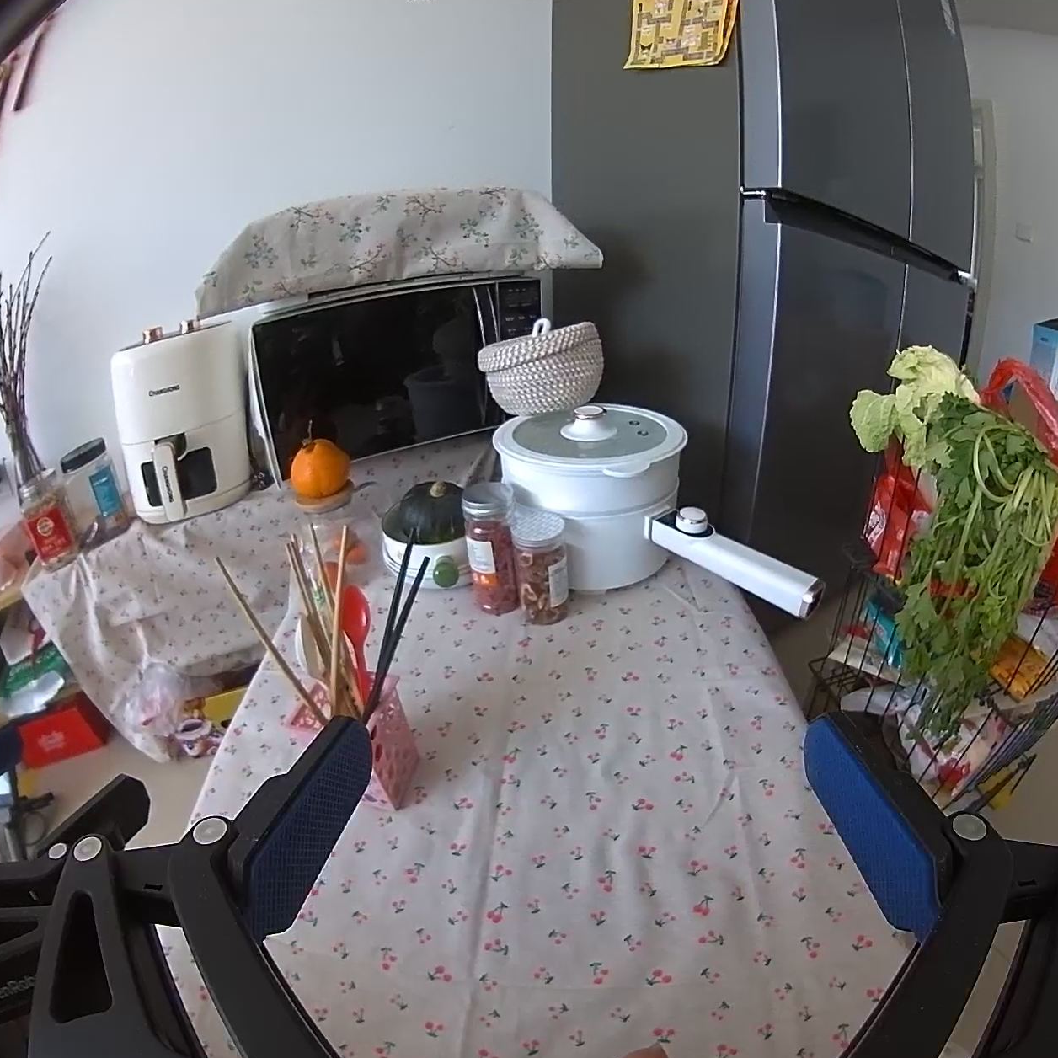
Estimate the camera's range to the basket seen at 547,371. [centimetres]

61 centimeters

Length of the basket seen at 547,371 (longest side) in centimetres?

16 centimeters

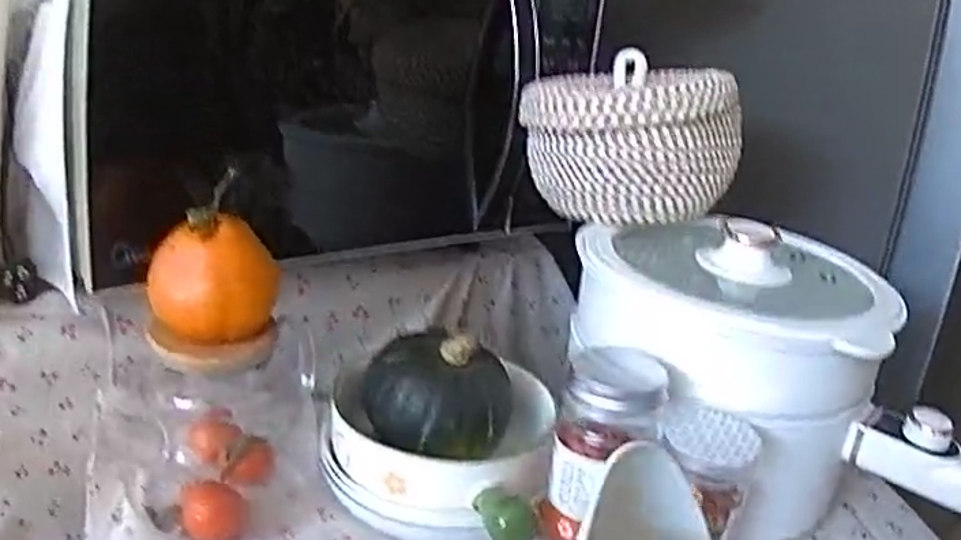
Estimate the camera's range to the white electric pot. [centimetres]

48 centimeters

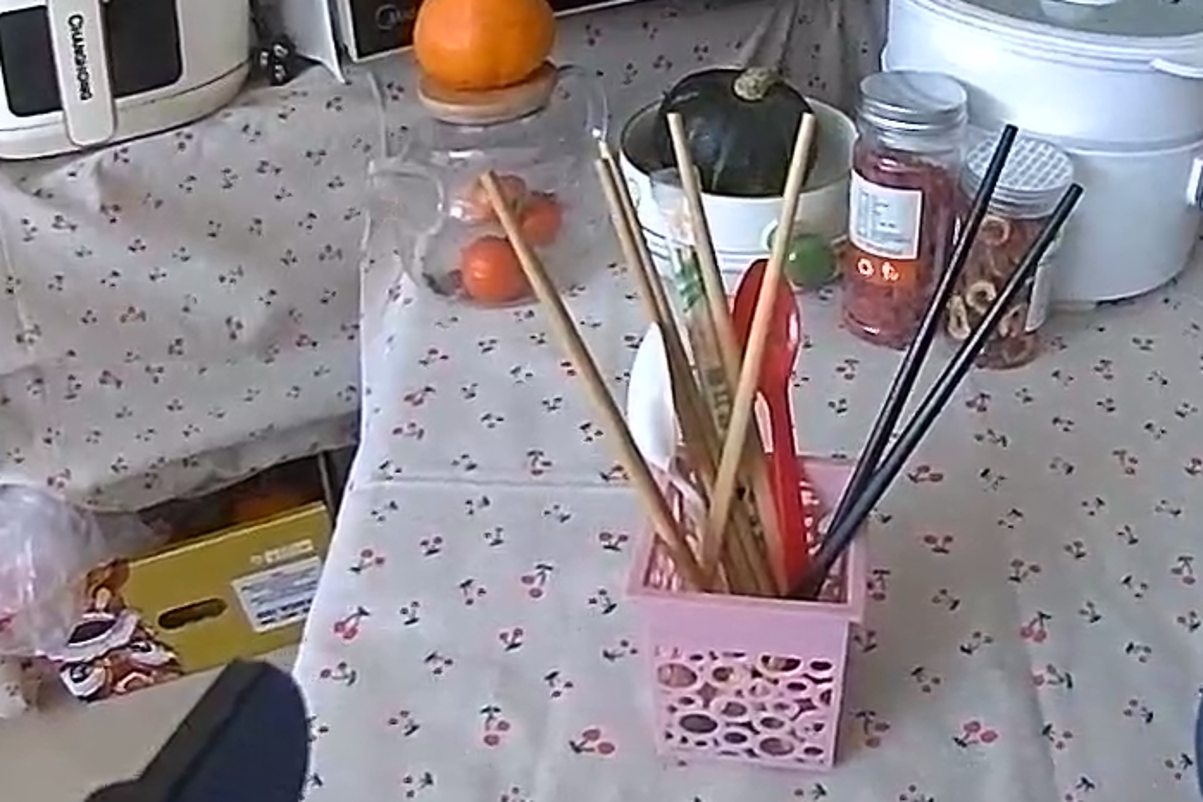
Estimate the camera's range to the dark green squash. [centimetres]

61 centimeters

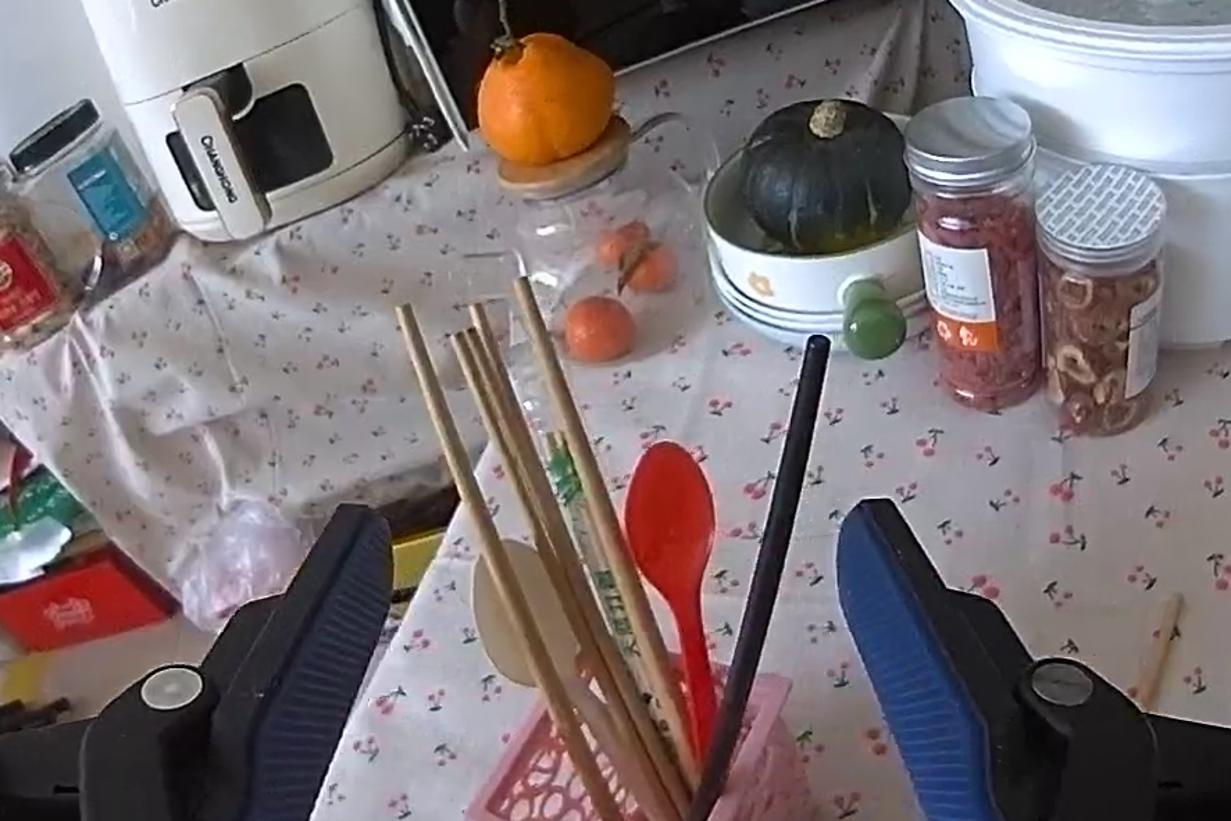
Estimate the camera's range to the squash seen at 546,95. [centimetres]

45 centimeters

